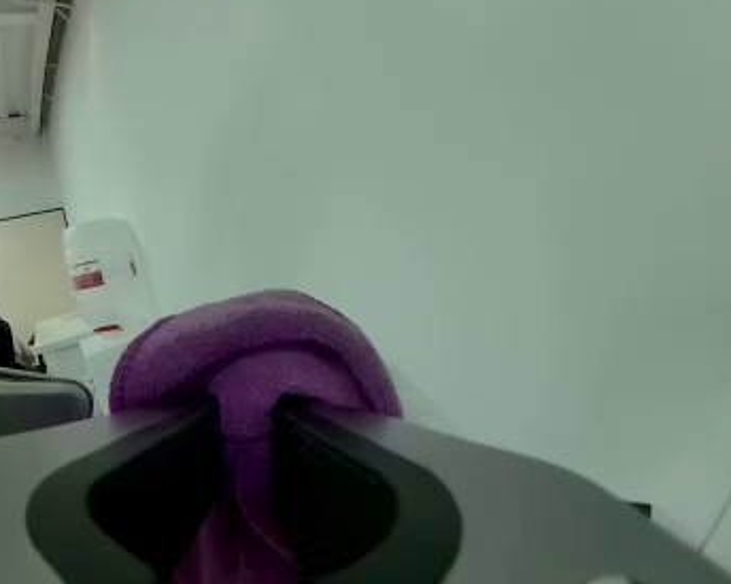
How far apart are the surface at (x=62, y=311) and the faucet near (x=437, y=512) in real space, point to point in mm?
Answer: I can't answer that: there isn't a faucet in the photo.
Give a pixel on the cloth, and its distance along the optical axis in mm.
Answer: (x=253, y=362), 98 mm
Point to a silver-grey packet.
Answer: I can't tell, because I don't see any silver-grey packet.
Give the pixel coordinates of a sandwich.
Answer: I can't answer that: there isn't a sandwich in the photo.
